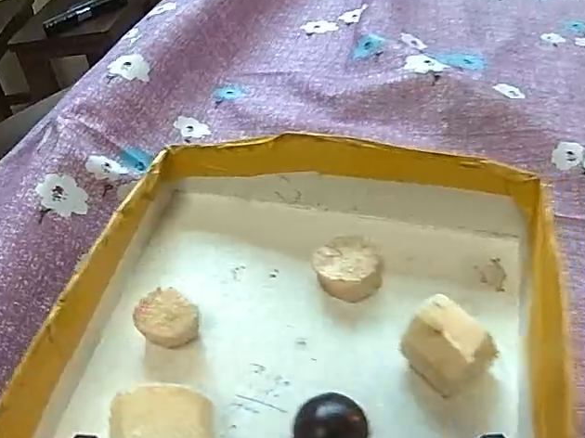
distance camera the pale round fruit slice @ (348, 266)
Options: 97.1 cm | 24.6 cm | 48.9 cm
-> 24.6 cm
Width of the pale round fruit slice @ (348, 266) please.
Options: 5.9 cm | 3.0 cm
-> 3.0 cm
